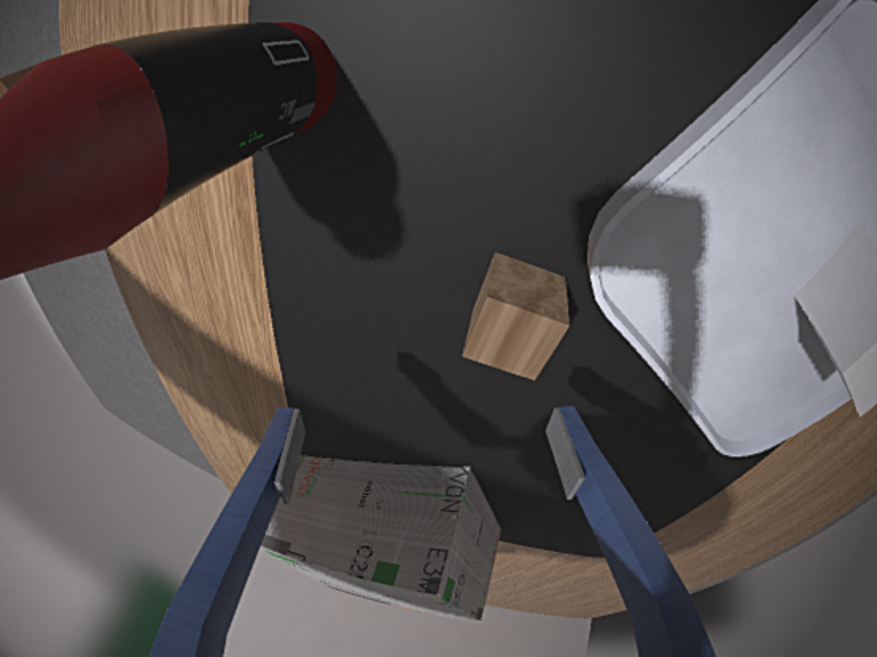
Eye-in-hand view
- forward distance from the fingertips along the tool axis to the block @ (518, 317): 2.0 centimetres
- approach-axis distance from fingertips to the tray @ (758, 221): 1.5 centimetres
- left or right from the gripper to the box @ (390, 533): Left
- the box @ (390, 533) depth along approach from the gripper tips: 2.8 centimetres
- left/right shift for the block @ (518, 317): Right 3.0 centimetres
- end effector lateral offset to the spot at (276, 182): Left 6.5 centimetres
